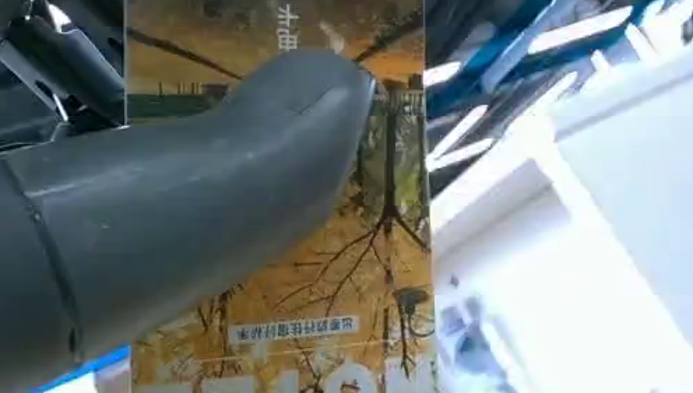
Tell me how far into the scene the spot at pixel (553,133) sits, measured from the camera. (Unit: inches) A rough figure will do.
about 11 inches
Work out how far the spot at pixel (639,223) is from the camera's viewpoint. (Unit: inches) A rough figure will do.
about 11 inches
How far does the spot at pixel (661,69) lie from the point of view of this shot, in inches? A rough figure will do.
about 12 inches
